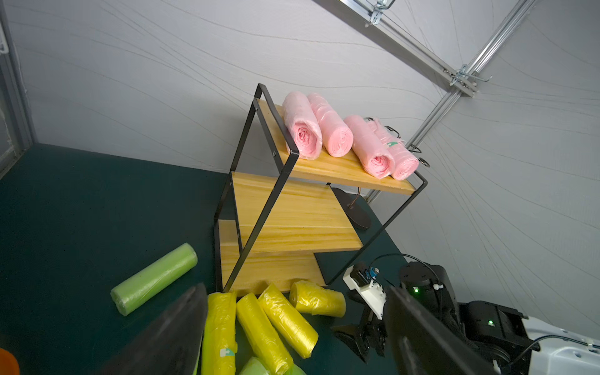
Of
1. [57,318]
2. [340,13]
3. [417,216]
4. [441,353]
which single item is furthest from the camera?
[417,216]

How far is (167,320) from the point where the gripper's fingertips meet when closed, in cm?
5.1

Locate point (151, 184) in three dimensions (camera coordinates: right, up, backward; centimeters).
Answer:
(-39.4, -0.8, -56.9)

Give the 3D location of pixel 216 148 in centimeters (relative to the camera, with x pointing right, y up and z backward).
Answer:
(-26.2, 10.1, -68.3)

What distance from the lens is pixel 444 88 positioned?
2.573 ft

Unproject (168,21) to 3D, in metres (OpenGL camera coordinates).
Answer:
(-0.288, 0.335, -0.469)

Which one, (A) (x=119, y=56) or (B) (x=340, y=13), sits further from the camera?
(B) (x=340, y=13)

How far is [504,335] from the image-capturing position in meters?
0.29

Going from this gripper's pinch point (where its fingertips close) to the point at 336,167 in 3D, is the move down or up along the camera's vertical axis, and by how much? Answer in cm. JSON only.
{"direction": "up", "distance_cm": 7.1}

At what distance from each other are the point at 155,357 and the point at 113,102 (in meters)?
0.68

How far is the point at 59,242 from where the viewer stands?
39.2 centimetres

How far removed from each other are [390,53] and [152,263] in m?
0.80

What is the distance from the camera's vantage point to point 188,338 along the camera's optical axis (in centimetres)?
8.4

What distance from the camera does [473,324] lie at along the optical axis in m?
0.31

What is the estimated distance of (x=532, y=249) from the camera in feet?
1.90

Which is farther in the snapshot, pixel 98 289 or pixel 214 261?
pixel 214 261

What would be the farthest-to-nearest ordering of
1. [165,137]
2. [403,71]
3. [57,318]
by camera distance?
[403,71] → [165,137] → [57,318]

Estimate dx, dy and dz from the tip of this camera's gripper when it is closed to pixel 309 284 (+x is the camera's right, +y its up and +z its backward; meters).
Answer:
(0.028, -0.179, -0.405)

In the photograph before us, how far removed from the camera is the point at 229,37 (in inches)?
20.33

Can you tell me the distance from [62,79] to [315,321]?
2.568ft

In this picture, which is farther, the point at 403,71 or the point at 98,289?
the point at 403,71

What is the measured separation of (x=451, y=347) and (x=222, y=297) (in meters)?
0.42

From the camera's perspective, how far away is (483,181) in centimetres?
69.2

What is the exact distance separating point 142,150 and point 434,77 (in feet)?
3.23

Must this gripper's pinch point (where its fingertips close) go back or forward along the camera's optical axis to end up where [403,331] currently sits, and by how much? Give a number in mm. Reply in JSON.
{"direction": "back", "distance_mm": 17}

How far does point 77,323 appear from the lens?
33.0cm

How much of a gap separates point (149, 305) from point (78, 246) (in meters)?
0.18
